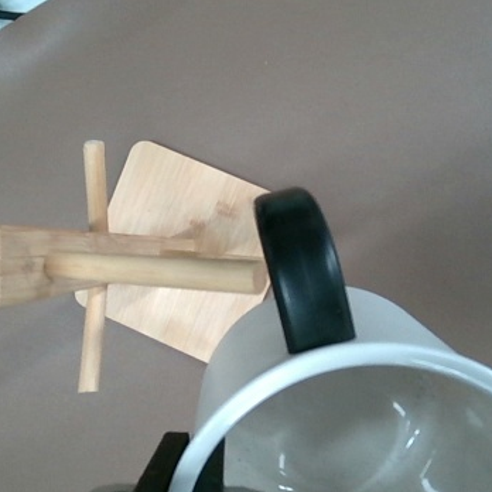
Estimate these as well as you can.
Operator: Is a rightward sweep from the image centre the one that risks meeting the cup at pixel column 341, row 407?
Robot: yes
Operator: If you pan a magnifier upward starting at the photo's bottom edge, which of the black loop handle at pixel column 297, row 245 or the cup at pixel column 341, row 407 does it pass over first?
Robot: the cup
